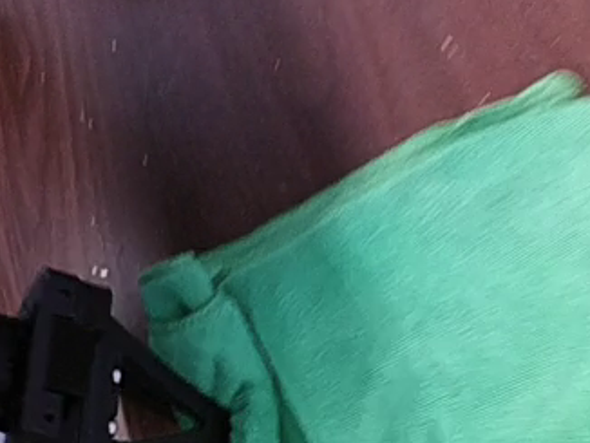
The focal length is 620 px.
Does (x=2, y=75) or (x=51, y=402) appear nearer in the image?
(x=51, y=402)

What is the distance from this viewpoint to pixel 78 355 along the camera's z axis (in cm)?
20.5

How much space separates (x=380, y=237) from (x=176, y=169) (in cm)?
12.3

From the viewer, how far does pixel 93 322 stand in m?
0.21

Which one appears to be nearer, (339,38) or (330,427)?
(330,427)

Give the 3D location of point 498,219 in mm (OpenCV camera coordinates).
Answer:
(80, -1, 234)

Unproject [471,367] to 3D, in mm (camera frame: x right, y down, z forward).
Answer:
(70, 57, 230)

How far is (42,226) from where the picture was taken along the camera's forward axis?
1.148 ft

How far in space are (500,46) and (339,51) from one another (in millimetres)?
80

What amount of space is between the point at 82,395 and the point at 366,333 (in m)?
0.12

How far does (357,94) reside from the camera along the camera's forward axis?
290 millimetres

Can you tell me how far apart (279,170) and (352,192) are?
0.04 metres

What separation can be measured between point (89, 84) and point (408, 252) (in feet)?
0.75

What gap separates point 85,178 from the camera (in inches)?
13.56

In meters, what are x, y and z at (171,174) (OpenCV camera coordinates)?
(-0.066, -0.025, 0.321)

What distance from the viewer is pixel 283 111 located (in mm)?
303

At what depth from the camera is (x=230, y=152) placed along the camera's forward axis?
1.017ft

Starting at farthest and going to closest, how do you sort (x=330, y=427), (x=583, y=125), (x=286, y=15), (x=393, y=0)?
1. (x=286, y=15)
2. (x=393, y=0)
3. (x=330, y=427)
4. (x=583, y=125)

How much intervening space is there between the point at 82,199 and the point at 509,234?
0.23 meters

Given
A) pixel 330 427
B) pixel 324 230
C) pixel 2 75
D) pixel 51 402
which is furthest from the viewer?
pixel 2 75

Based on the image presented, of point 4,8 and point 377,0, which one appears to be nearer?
point 377,0

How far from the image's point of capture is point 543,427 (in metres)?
0.21

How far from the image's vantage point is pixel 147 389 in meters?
0.25
